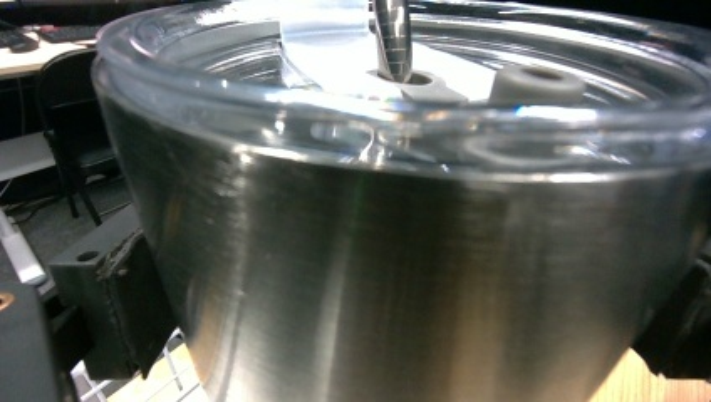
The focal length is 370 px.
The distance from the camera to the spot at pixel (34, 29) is 1.321 m.
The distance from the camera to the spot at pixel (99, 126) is 1.371 m.
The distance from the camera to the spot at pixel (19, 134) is 1.532 m.
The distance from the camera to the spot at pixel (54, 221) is 1.481 m.
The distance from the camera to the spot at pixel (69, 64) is 1.034 m.
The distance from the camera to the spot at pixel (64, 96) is 1.085 m.
